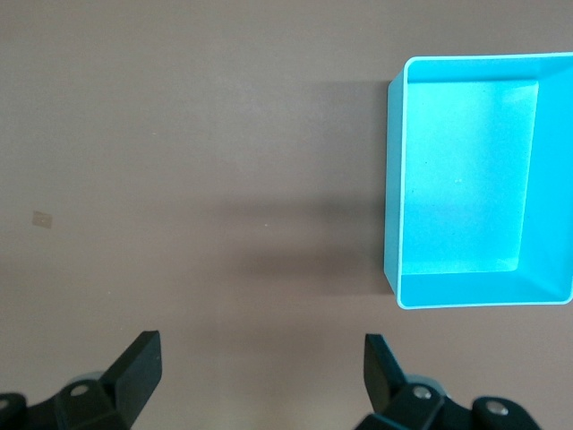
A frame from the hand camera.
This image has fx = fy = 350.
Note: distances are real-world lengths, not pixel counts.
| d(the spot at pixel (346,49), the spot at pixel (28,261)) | 0.596 m. |
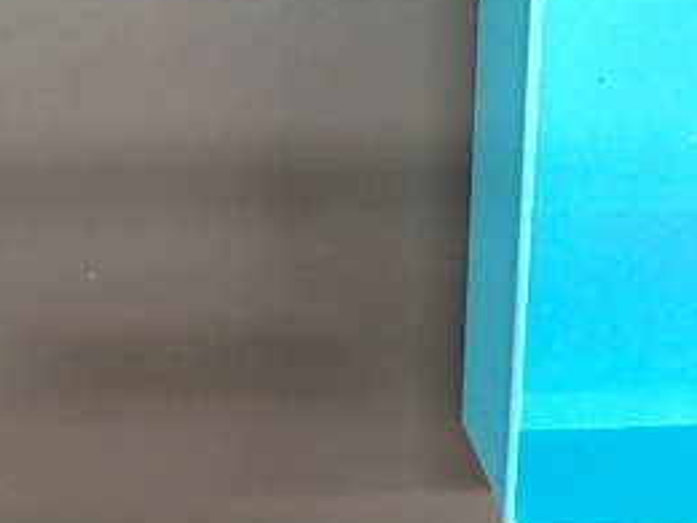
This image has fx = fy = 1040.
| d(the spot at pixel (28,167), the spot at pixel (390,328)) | 0.197 m. |
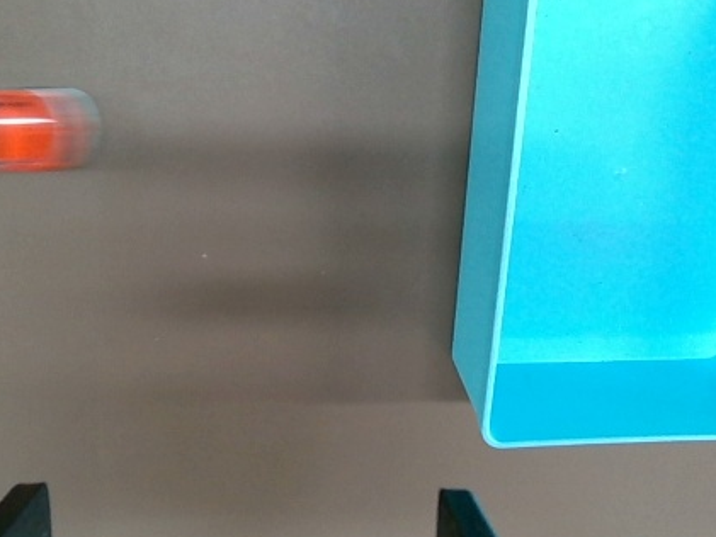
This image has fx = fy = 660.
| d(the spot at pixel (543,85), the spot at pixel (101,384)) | 0.385 m. |
